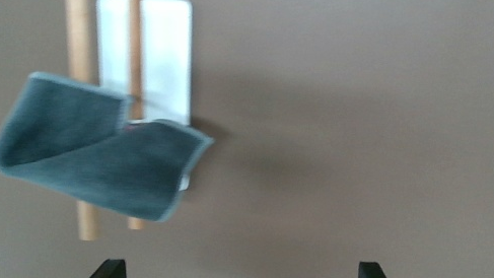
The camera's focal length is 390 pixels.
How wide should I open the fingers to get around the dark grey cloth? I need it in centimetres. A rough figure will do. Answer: 10
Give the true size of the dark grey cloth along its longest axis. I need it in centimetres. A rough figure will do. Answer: 16
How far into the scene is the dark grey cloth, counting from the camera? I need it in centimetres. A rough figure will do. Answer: 34
